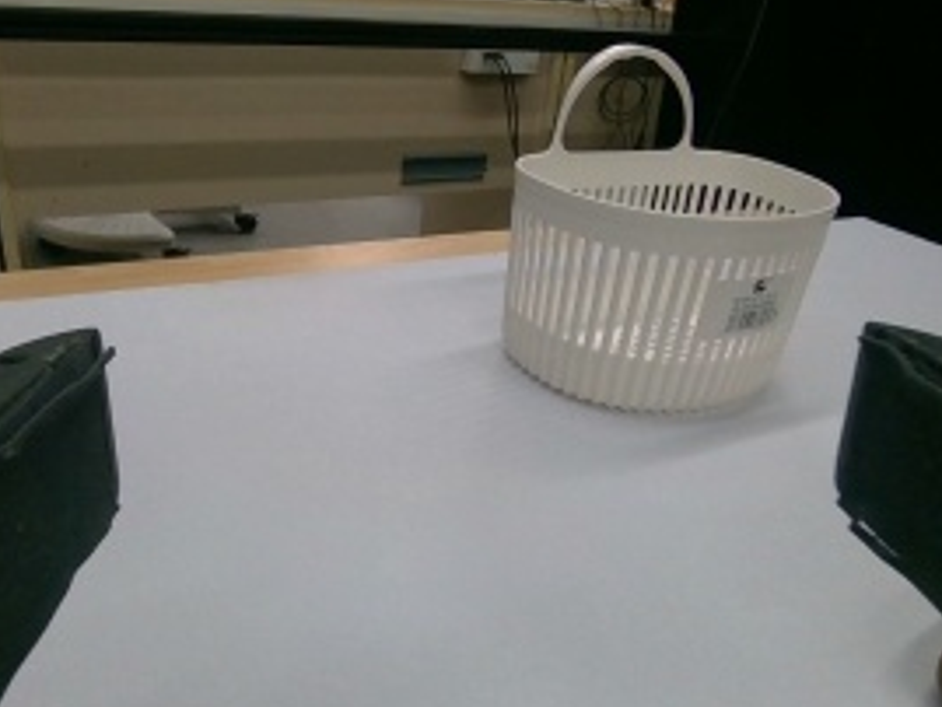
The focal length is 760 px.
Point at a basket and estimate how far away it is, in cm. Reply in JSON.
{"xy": [667, 239], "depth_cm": 31.7}
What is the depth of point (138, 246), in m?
1.94
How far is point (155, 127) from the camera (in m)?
1.42
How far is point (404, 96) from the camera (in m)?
1.59
